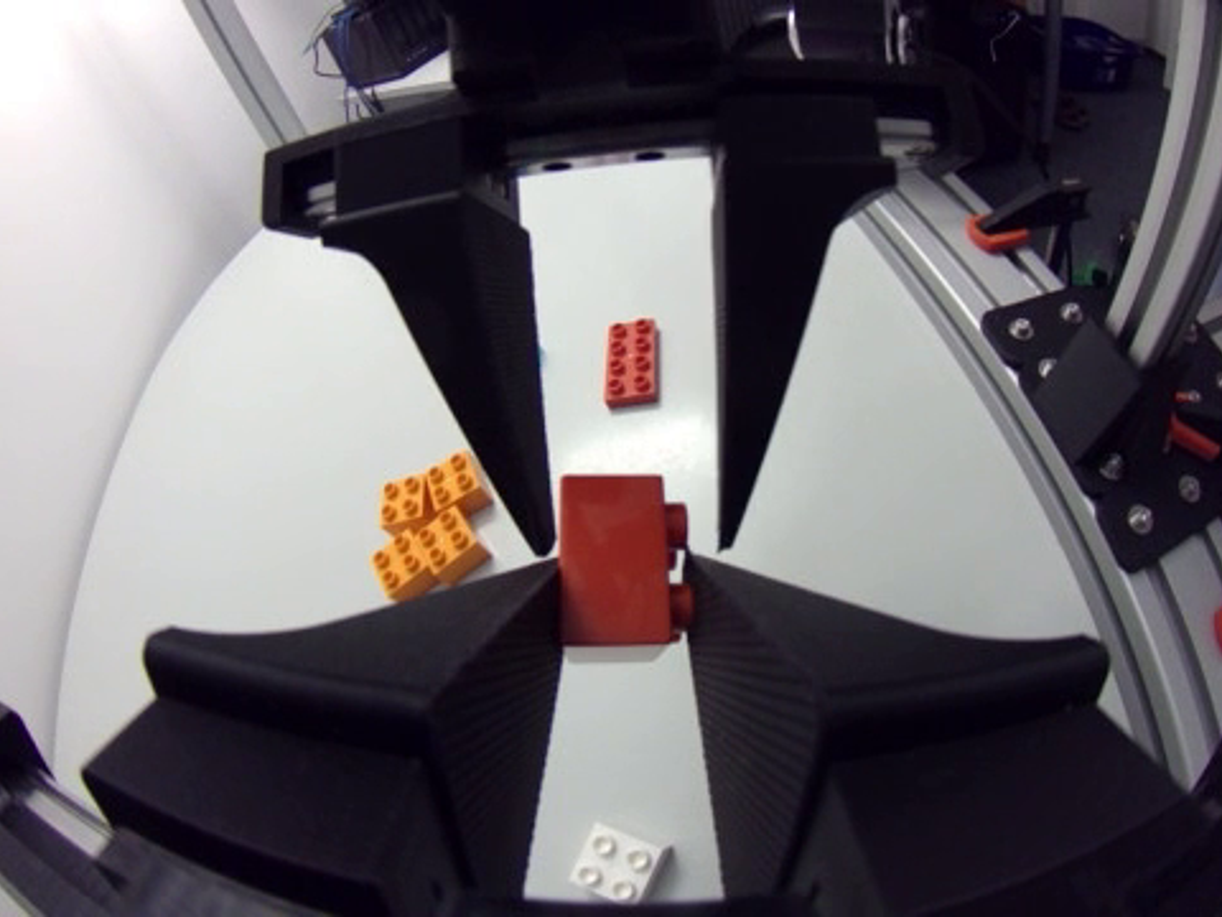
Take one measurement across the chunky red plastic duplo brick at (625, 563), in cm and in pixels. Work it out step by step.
Actual span ≈ 3.6 cm
Endpoints: (625, 475), (625, 645)
Span in pixels = 645 − 475 = 170 px
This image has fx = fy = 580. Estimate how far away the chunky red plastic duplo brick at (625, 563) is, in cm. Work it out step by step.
Depth = focal length × actual span ÷ span in pixels = 580 × 3.6 ÷ 170 = 12.3 cm
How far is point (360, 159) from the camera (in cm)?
9.8
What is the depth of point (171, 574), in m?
0.38
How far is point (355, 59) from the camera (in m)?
1.08
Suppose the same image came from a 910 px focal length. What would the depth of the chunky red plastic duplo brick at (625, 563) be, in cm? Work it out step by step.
Depth = focal length × actual span ÷ span in pixels = 910 × 3.6 ÷ 170 = 19.3 cm
